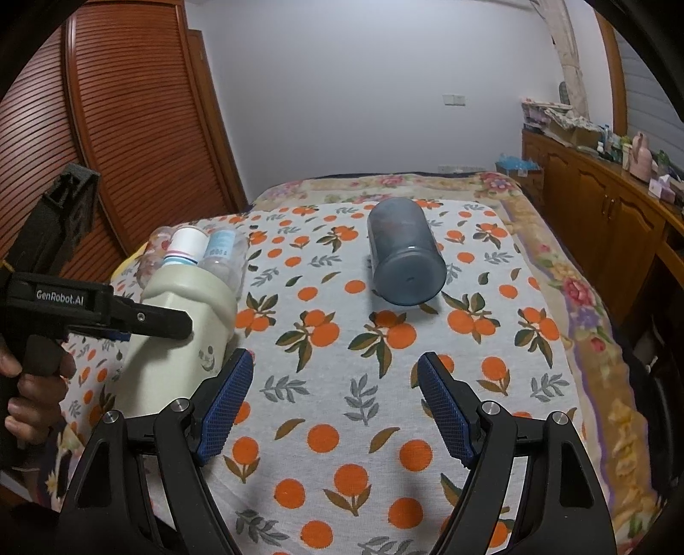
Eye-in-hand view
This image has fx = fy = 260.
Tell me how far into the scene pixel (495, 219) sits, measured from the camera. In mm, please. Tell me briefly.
The camera sees pixel (495, 219) at a depth of 323 millimeters.
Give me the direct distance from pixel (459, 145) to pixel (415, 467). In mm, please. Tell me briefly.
The Euclidean distance from pixel (459, 145) to pixel (415, 467) measures 2234 millimeters.
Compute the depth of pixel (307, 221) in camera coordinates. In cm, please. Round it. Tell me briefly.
The depth of pixel (307, 221) is 40 centimeters.
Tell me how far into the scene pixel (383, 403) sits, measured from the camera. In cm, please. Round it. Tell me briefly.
Measured from the camera, pixel (383, 403) is 17 centimeters away.
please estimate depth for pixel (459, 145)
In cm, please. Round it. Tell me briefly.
Pixel (459, 145) is at a depth of 174 centimeters.
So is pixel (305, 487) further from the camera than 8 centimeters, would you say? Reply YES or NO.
YES
